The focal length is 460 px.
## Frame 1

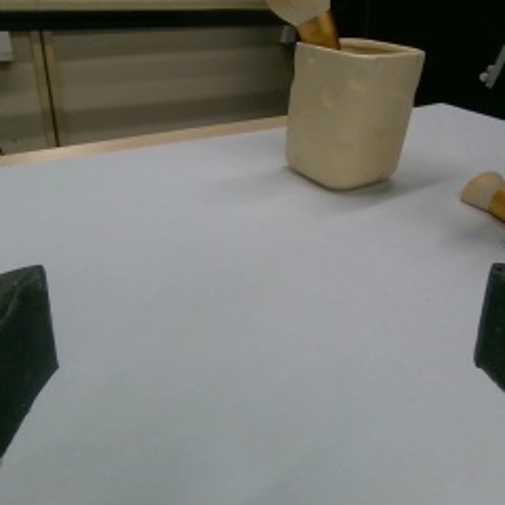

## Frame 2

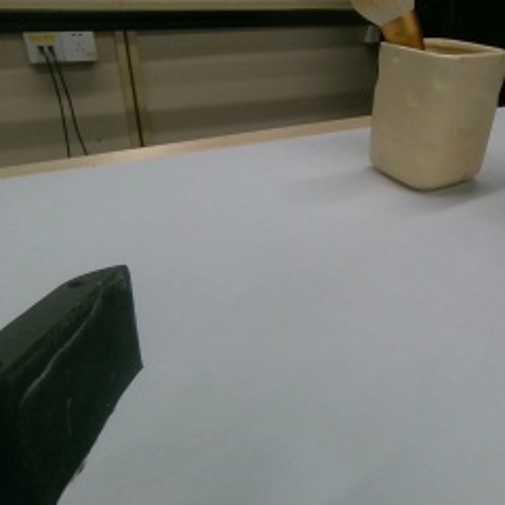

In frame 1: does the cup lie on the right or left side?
right
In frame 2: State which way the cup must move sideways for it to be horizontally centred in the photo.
left
